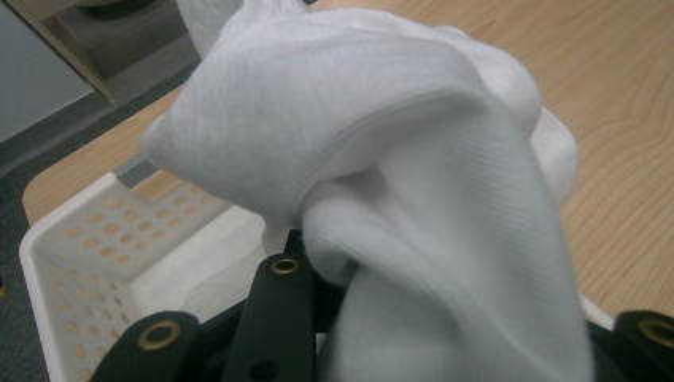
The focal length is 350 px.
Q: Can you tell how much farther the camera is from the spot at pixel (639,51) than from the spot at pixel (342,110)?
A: 247 millimeters
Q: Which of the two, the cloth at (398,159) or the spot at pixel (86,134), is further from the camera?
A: The spot at pixel (86,134)
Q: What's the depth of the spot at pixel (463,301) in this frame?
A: 62 millimeters
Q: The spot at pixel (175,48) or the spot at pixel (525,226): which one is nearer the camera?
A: The spot at pixel (525,226)
